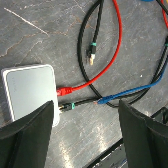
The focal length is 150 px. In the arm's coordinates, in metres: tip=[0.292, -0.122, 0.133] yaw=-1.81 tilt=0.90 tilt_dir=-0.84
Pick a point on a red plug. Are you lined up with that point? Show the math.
Red plug: at (63, 91)
Going straight down, the gripper lands at: (47, 86)
Offset right in the picture ≈ 0.031 m
Offset up in the picture ≈ -0.014 m
Picture right, in the arm's axes = (cos(yaw), sin(yaw)) = (cos(-1.81), sin(-1.81)) = (-0.237, -0.972)
Picture up, in the arm's axes = (-sin(yaw), cos(yaw)) = (0.972, -0.237)
Move = offset right × picture right + offset up × picture up = 0.031 × (-0.237, -0.972) + (-0.014) × (0.972, -0.237) = (-0.021, -0.027) m
Goal = tip + move = (0.292, -0.122) + (-0.021, -0.027) = (0.271, -0.149) m
Distance to move = √((-0.021)² + (-0.027)²) = 0.034 m
Lined up (within 0.02 m)? 0.034 ≥ 0.02, so no
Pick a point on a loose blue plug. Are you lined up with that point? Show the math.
Loose blue plug: at (107, 100)
Going straight down, the gripper lands at: (47, 86)
Offset right in the picture ≈ 0.128 m
Offset up in the picture ≈ -0.044 m
Picture right, in the arm's axes = (cos(yaw), sin(yaw)) = (cos(-1.81), sin(-1.81)) = (-0.237, -0.972)
Picture up, in the arm's axes = (-sin(yaw), cos(yaw)) = (0.972, -0.237)
Move = offset right × picture right + offset up × picture up = 0.128 × (-0.237, -0.972) + (-0.044) × (0.972, -0.237) = (-0.073, -0.114) m
Goal = tip + move = (0.292, -0.122) + (-0.073, -0.114) = (0.219, -0.236) m
Distance to move = √((-0.073)² + (-0.114)²) = 0.135 m
Lined up (within 0.02 m)? 0.135 ≥ 0.02, so no
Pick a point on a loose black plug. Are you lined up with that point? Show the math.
Loose black plug: at (91, 56)
Going straight down, the gripper lands at: (47, 86)
Offset right in the picture ≈ 0.093 m
Offset up in the picture ≈ 0.045 m
Picture right, in the arm's axes = (cos(yaw), sin(yaw)) = (cos(-1.81), sin(-1.81)) = (-0.237, -0.972)
Picture up, in the arm's axes = (-sin(yaw), cos(yaw)) = (0.972, -0.237)
Move = offset right × picture right + offset up × picture up = 0.093 × (-0.237, -0.972) + 0.045 × (0.972, -0.237) = (0.022, -0.101) m
Goal = tip + move = (0.292, -0.122) + (0.022, -0.101) = (0.314, -0.223) m
Distance to move = √(0.022² + (-0.101)²) = 0.103 m
Lined up (within 0.02 m)? 0.103 ≥ 0.02, so no
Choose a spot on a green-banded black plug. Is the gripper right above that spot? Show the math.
Green-banded black plug: at (66, 107)
Going straight down, the gripper lands at: (47, 86)
Offset right in the picture ≈ 0.035 m
Offset up in the picture ≈ -0.042 m
Picture right, in the arm's axes = (cos(yaw), sin(yaw)) = (cos(-1.81), sin(-1.81)) = (-0.237, -0.972)
Picture up, in the arm's axes = (-sin(yaw), cos(yaw)) = (0.972, -0.237)
Move = offset right × picture right + offset up × picture up = 0.035 × (-0.237, -0.972) + (-0.042) × (0.972, -0.237) = (-0.049, -0.024) m
Goal = tip + move = (0.292, -0.122) + (-0.049, -0.024) = (0.243, -0.146) m
Distance to move = √((-0.049)² + (-0.024)²) = 0.055 m
Lined up (within 0.02 m)? 0.055 ≥ 0.02, so no
